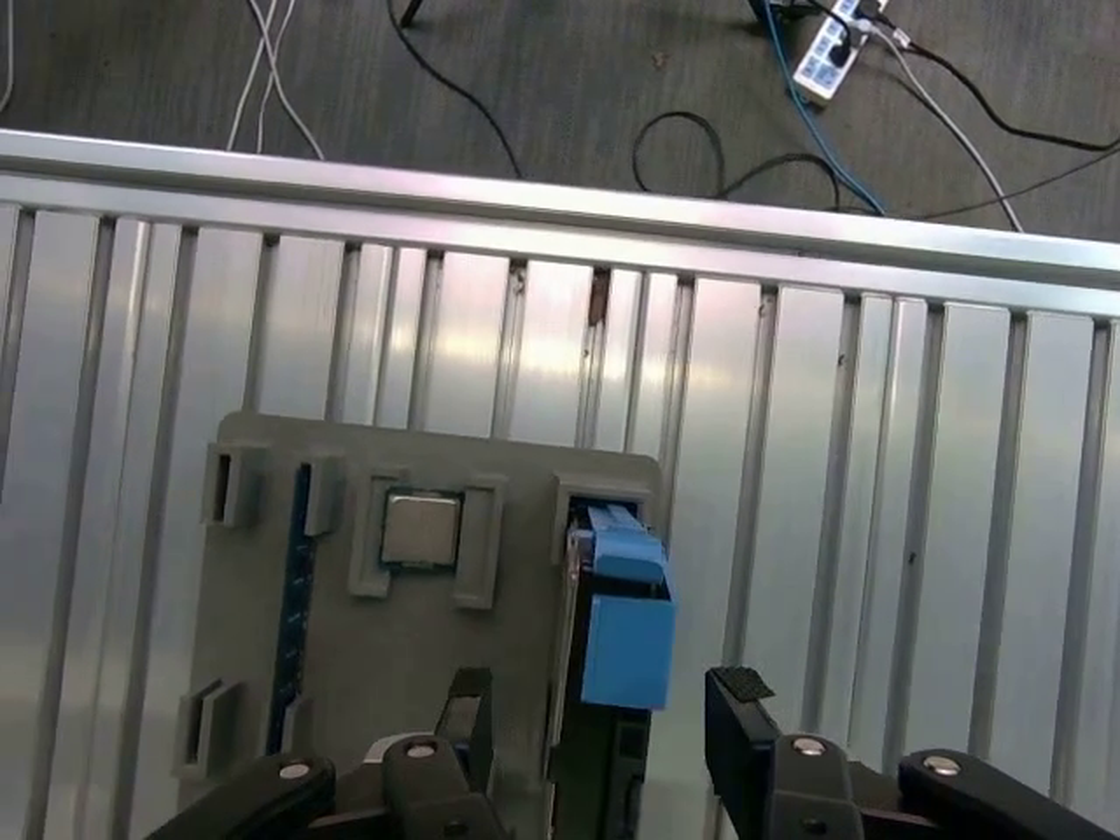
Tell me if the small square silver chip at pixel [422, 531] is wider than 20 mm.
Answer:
yep
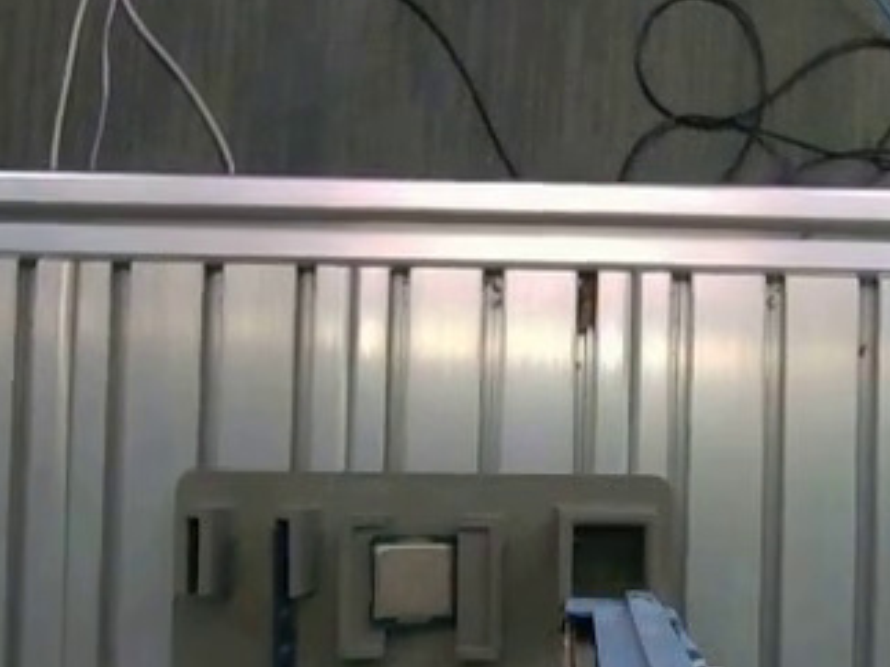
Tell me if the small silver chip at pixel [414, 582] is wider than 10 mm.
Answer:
yep
